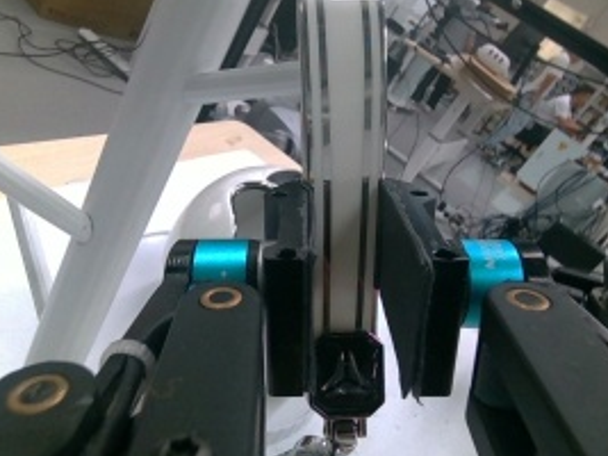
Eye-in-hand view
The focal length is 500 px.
The camera sees the spot at (69, 78) at a depth of 74.3 inches.
The camera's distance to the spot at (344, 311) comes out to 4.2 inches.
Comparing the spot at (495, 210) and the white strap @ (338, 174), the more distant object is the spot at (495, 210).
Measured from the camera, the spot at (39, 117) is 62.4 inches away.
The camera's distance to the spot at (561, 324) comes out to 2.7 inches.
